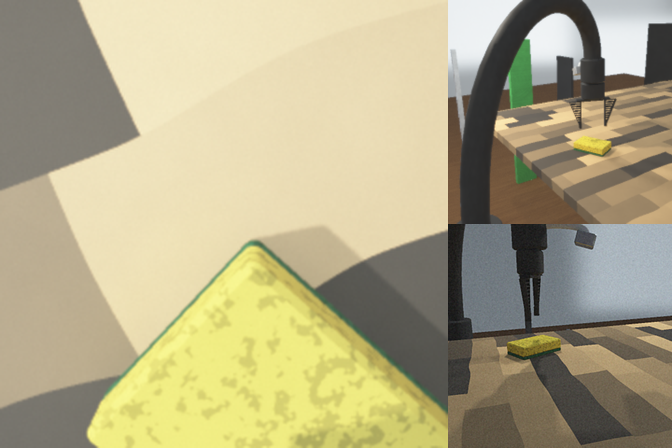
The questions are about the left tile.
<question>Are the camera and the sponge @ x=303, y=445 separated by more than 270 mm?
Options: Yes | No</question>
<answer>No</answer>
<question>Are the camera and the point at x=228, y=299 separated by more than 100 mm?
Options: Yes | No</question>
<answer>Yes</answer>
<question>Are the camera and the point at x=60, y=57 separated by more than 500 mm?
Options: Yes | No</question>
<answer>No</answer>
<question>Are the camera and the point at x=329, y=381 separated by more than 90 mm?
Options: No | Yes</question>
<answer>Yes</answer>
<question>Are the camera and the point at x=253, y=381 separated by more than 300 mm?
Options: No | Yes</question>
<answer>No</answer>
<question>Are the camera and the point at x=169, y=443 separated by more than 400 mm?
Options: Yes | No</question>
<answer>No</answer>
